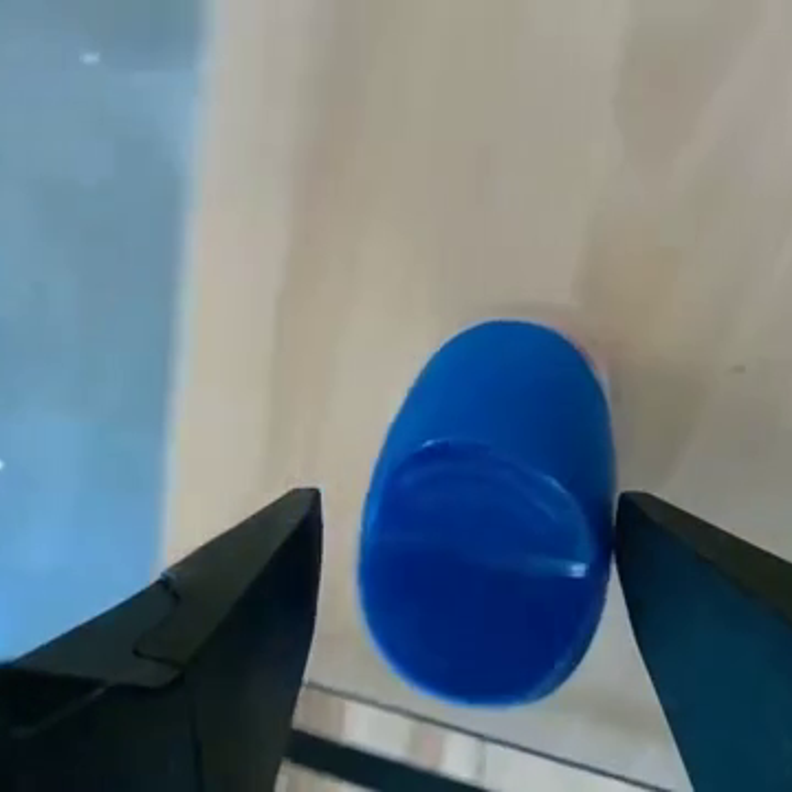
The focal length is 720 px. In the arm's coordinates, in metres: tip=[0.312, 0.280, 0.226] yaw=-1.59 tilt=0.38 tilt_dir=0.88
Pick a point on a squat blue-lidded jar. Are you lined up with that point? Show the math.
Squat blue-lidded jar: pixel (485, 518)
Going straight down, the gripper lands at: (483, 526)
Gap right in the picture ≈ 0.004 m
Gap up in the picture ≈ 0.006 m
Picture right, in the arm's axes = (cos(yaw), sin(yaw)) = (cos(-1.59), sin(-1.59)) = (-0.019, -1.000)
Picture up, in the arm's axes = (-sin(yaw), cos(yaw)) = (1.000, -0.019)
Move = gap right × picture right + gap up × picture up = 0.004 × (-0.019, -1.000) + 0.006 × (1.000, -0.019) = (0.006, -0.004) m
New position = tip + move = (0.312, 0.280) + (0.006, -0.004) = (0.318, 0.276) m
Distance to move = √(0.006² + (-0.004)²) = 0.007 m
Lined up (within 0.02 m)? 0.007 < 0.02, so yes
